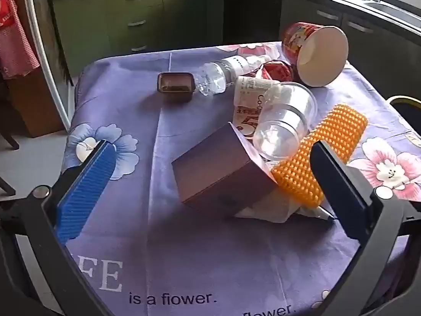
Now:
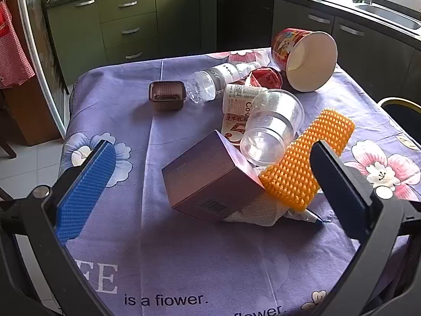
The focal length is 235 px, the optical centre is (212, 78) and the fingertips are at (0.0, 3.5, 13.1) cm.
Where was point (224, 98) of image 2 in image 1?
[236, 90]
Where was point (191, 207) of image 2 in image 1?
[201, 202]
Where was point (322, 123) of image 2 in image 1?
[335, 117]
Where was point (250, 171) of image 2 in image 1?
[263, 166]
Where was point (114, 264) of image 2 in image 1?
[118, 261]
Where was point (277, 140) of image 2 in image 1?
[292, 133]
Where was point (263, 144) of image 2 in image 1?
[276, 137]
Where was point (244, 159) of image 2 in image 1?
[257, 153]
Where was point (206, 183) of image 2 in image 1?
[218, 178]
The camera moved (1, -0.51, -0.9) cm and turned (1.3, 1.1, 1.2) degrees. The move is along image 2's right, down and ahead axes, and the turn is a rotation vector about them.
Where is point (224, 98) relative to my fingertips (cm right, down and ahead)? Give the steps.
Match in image 1: (236, 90)
Lens distortion: small
Without the rotation = (236, 90) rotated by (-1.3, -1.1, -1.2) degrees = (232, 95)
Disparity in x = 232 − 224 = 8 px, too small to triangulate
Depth ≈ 34.8 cm
Right of the camera = (x − centre x) × depth / focal length = (224 − 212) × 34.8 / 235 = 1.8 cm
Down from the camera = (y − centre y) × depth / focal length = (98 − 78) × 34.8 / 235 = 3.0 cm
From the fingertips = (right, down, depth) − fingertips = (1.8, 3.0, 34.8) − (0.0, 3.5, 13.1) = (1.8, -0.5, 21.7) cm
Is that point where the fingertips would close? no
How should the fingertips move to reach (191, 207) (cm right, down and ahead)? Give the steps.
Match in image 1: (201, 202)
Lens distortion: too large to triangulate
Depth ≈ 20.9 cm
Right of the camera ≈ -2.0 cm
Down from the camera ≈ 13.0 cm
From the fingertips = (right, down, depth) − fingertips = (-2.0, 13.0, 20.9) − (0.0, 3.5, 13.1) = (-2.0, 9.5, 7.8) cm
Is that point where the fingertips would close? no
